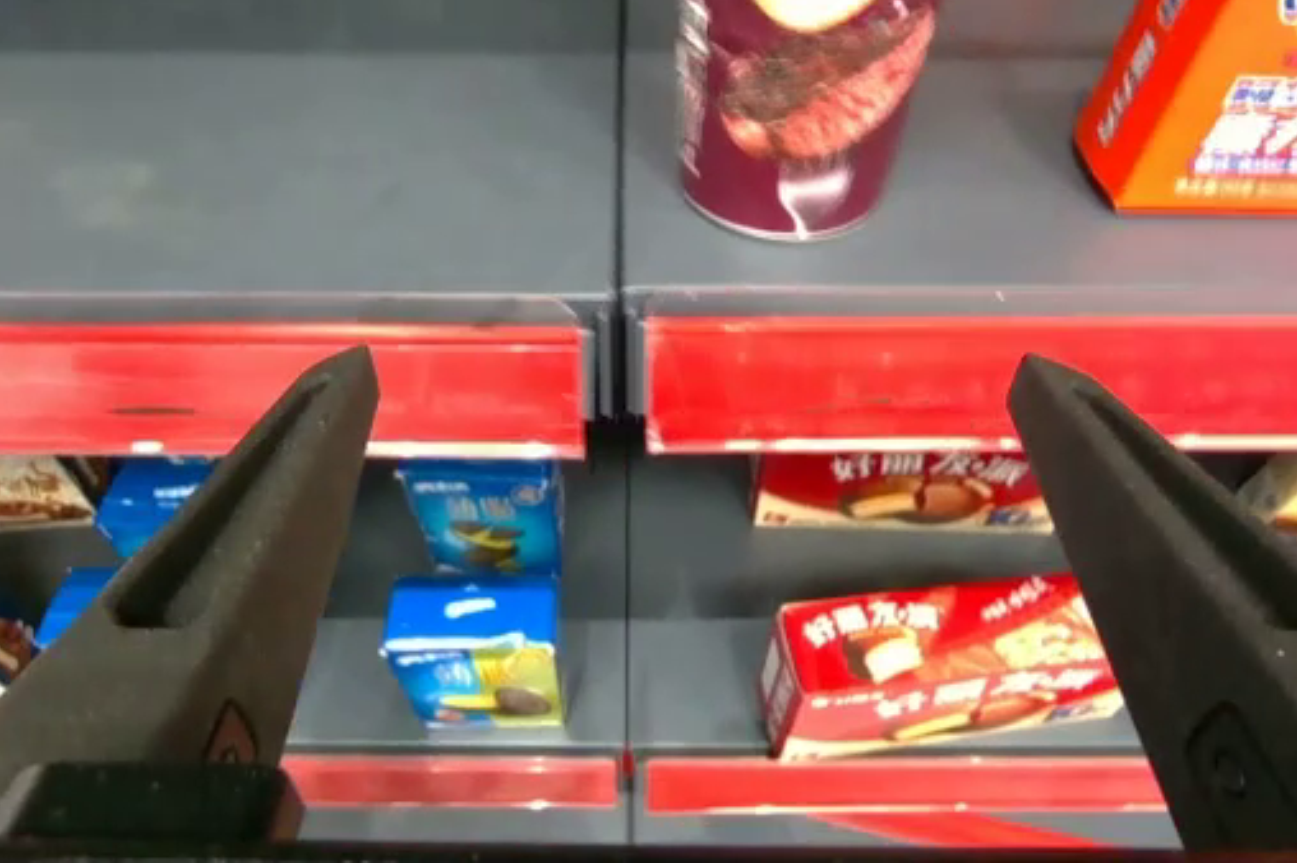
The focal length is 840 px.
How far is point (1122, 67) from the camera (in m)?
0.245
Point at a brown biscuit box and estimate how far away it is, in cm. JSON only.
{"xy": [940, 662], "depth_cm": 48.0}
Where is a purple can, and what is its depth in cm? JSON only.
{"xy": [805, 16], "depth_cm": 19.8}
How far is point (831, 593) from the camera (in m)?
0.618
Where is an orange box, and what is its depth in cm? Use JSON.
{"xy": [1275, 98], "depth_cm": 22.3}
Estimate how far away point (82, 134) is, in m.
0.294
